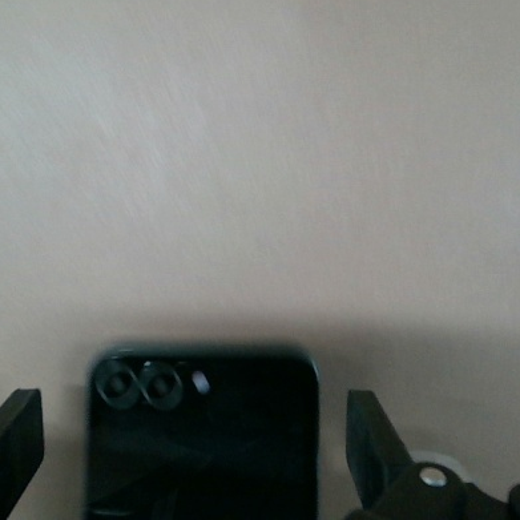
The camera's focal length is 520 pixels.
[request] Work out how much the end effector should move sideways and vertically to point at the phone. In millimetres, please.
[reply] right: 3 millimeters; down: 8 millimeters
